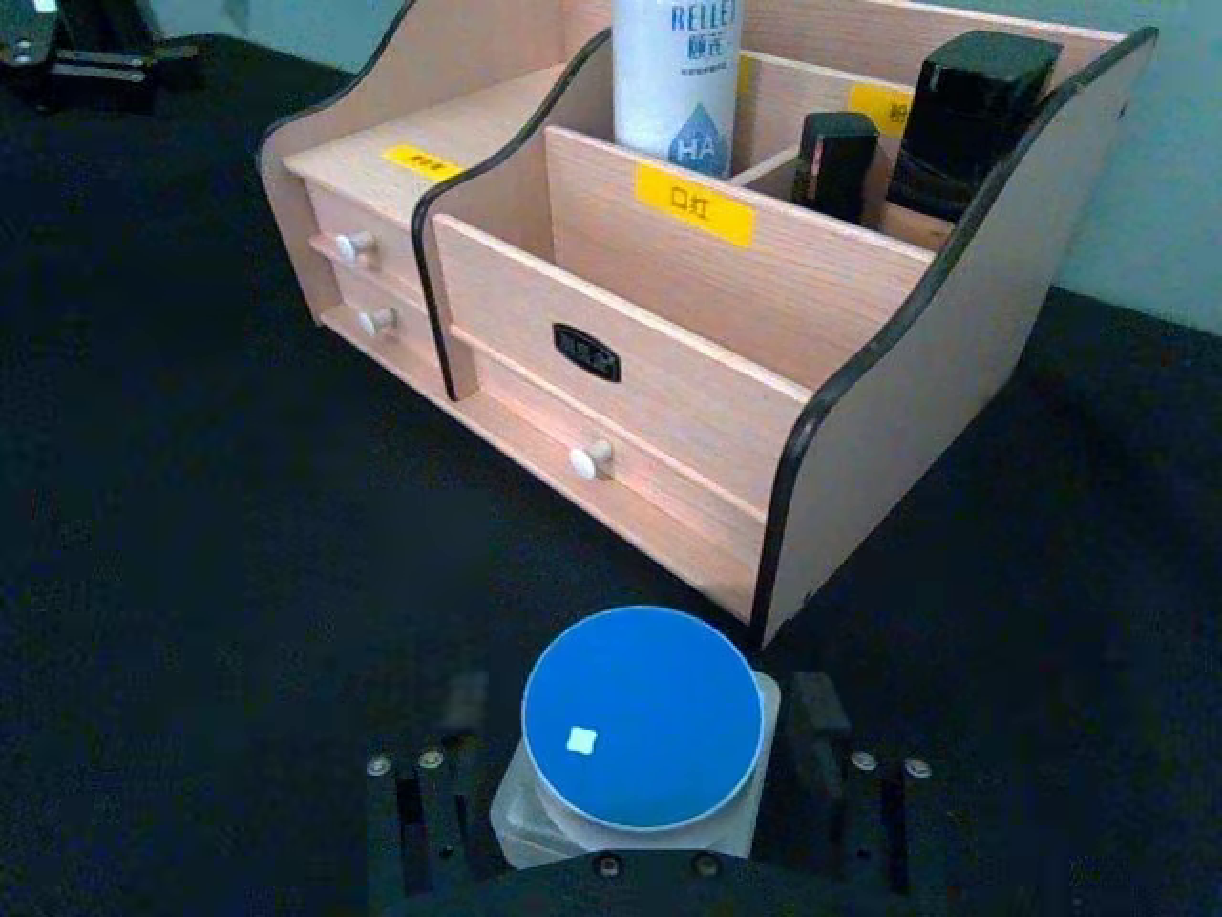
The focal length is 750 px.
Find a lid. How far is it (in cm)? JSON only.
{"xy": [642, 707], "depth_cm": 16.2}
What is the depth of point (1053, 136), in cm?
20.6
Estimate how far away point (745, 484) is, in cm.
21.9
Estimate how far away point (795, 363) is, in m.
0.258
